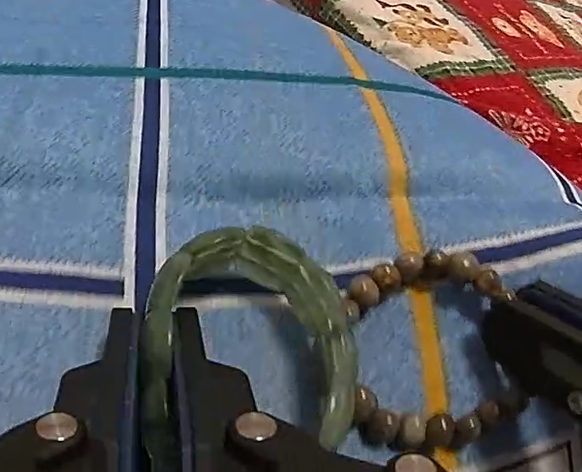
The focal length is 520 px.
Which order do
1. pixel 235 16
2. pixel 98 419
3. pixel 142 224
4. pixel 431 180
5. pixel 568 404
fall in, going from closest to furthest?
pixel 98 419, pixel 568 404, pixel 142 224, pixel 431 180, pixel 235 16

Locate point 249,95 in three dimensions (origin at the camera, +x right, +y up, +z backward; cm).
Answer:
(-1.3, 4.6, -16.9)

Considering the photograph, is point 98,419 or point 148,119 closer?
point 98,419

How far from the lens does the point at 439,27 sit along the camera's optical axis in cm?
29.0

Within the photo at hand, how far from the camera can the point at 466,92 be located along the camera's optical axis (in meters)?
0.260

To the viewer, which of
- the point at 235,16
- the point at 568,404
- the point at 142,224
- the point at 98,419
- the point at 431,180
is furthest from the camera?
the point at 235,16

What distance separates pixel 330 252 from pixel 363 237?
0.012 m

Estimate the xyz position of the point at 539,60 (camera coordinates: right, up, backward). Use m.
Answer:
(0.166, 0.104, -0.296)

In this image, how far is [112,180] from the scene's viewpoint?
0.139 meters

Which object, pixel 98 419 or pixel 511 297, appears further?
pixel 511 297

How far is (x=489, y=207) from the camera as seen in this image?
0.534 ft

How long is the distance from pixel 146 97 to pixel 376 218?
0.081m

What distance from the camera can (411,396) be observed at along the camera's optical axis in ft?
0.435

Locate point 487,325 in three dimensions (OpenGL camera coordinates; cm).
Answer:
(5.6, -2.5, -13.8)

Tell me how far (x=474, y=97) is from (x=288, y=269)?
0.182 metres

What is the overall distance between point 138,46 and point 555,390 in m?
0.168

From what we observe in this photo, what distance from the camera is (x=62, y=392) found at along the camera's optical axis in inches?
3.35

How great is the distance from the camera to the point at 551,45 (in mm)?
315

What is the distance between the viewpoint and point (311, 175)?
157 mm

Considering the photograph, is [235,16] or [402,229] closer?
[402,229]

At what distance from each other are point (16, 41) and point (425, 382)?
0.567 ft

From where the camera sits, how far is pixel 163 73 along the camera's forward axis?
0.541 ft

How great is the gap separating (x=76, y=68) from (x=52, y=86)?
0.012m
